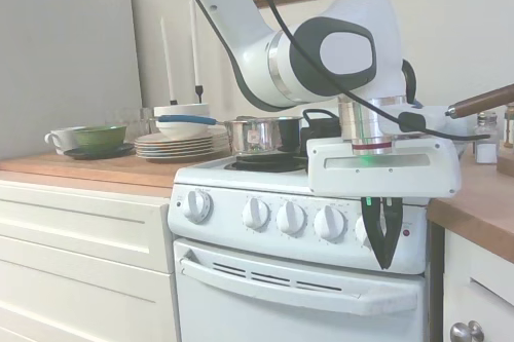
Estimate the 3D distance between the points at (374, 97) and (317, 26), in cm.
11.3
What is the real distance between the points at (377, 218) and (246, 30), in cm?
29.1
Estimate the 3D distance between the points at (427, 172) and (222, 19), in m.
0.30
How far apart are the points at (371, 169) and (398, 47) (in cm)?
15.4
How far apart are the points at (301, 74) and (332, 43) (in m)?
0.04
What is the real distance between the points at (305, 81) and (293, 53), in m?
0.03
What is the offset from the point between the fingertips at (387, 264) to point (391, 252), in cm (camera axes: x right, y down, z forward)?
0.2, -2.1, -1.7
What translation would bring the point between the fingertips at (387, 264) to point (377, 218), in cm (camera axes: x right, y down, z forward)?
-1.5, -6.4, -1.3
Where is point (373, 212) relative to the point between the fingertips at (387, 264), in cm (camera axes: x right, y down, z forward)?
-2.0, -7.1, -1.1
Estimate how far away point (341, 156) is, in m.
0.54
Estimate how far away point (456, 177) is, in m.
0.47
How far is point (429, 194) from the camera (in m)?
0.48
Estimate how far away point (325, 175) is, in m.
0.55
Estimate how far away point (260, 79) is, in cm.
47.9
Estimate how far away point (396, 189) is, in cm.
50.0
